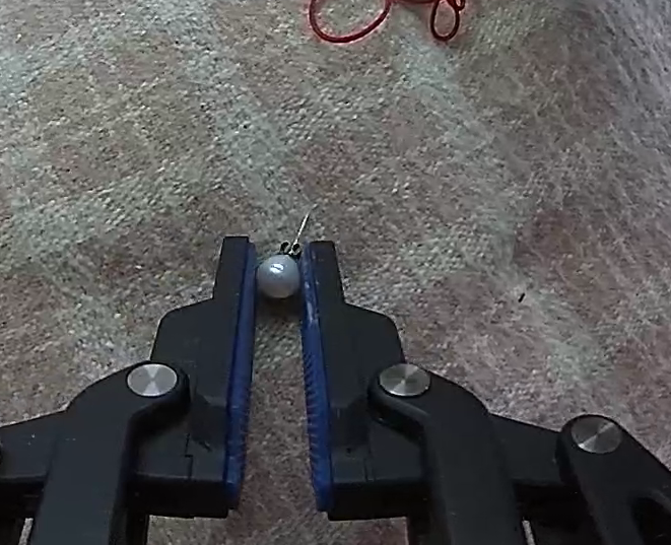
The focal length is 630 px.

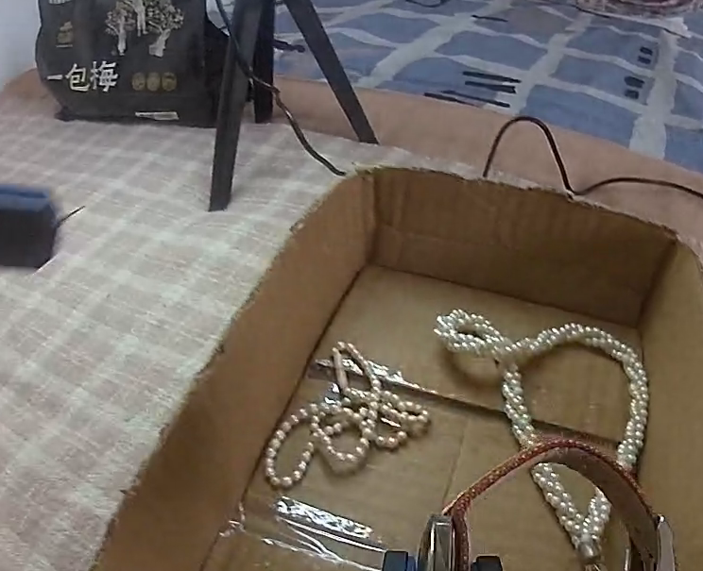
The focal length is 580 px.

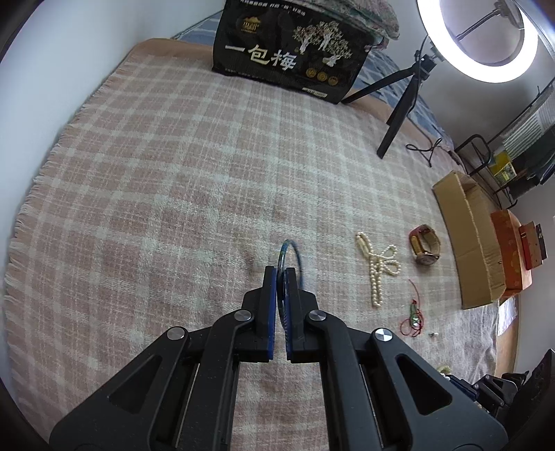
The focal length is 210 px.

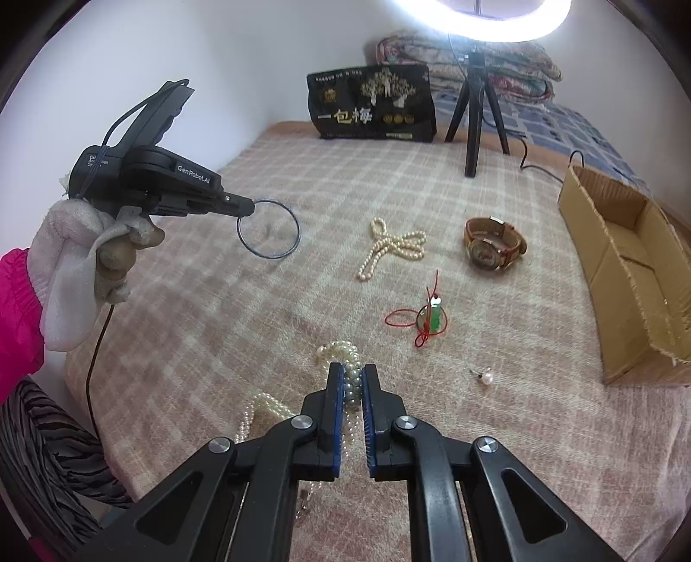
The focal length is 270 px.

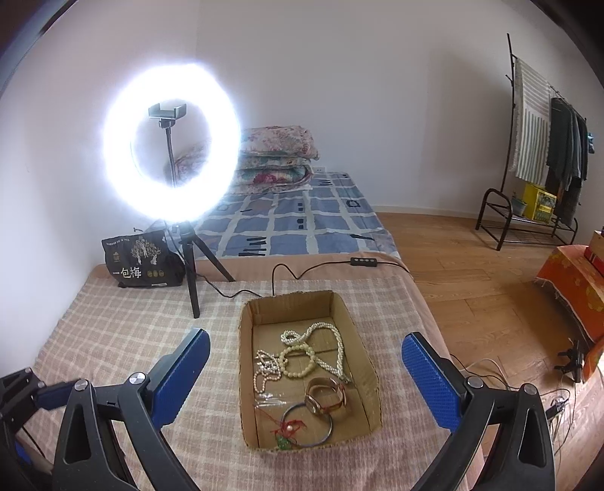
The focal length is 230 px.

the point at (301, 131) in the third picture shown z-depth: 27.3cm
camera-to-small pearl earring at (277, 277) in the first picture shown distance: 12.5cm
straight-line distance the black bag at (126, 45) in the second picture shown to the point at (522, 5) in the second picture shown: 67.6cm
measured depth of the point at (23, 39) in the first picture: 12.5cm
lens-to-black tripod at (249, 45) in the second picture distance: 36.7cm
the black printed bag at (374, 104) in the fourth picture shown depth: 38.0cm
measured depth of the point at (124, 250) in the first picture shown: 12.4cm
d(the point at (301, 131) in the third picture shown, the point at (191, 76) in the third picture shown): 19.4cm
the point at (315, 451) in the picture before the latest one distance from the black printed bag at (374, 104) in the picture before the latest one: 50.6cm
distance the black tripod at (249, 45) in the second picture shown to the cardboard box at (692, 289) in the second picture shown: 30.7cm
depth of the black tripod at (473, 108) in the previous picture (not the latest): 27.4cm
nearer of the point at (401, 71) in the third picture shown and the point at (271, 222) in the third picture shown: The point at (271, 222) in the third picture shown
